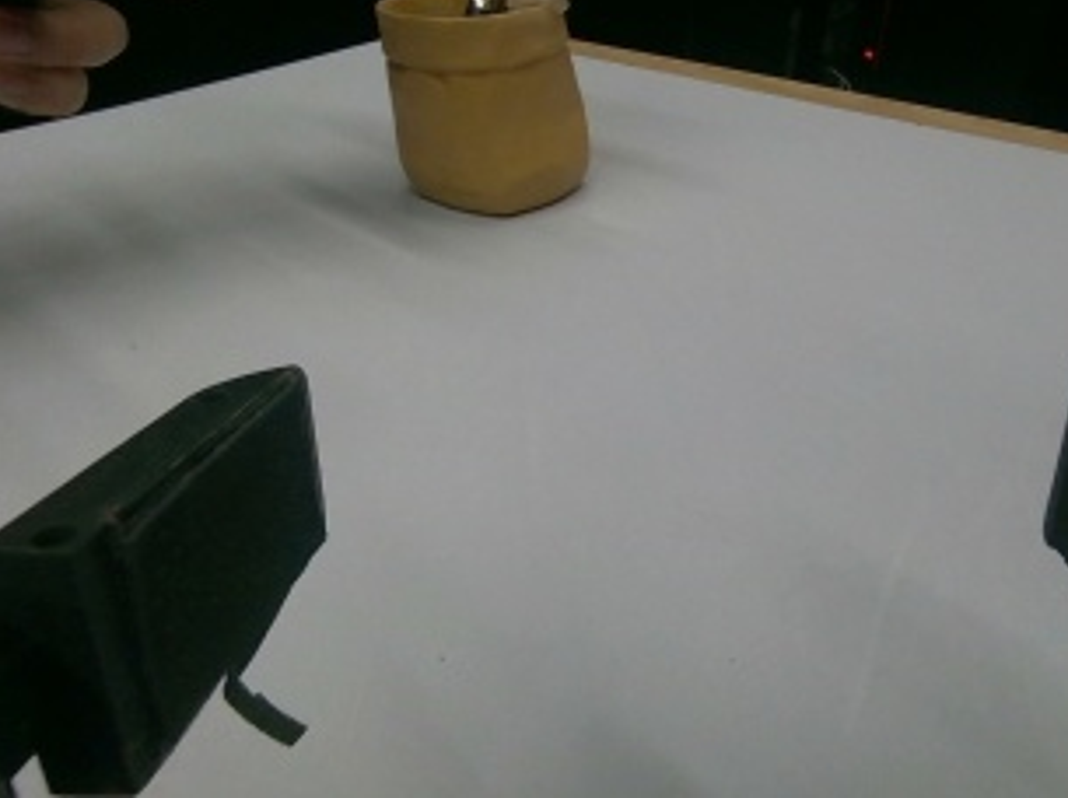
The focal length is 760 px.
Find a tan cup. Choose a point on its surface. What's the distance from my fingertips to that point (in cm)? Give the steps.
Where the fingertips would meet: pixel (682, 422), depth ~ 11.2 cm
Tan cup: pixel (484, 99), depth ~ 29.3 cm
Forward = object depth - fingertip depth = 29.3 - 11.2 = 18.1 cm
Right of the fingertips ~ -6.2 cm
Down from the fingertips ~ -11.4 cm
Straight-line distance = sqrt(forward**2 + right**2 + down**2) = sqrt(18.1**2 + (-6.2)**2 + (-11.4)**2) = 22.3 cm
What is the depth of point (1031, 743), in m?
0.136
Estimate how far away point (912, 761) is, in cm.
13.4
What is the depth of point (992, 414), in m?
0.209
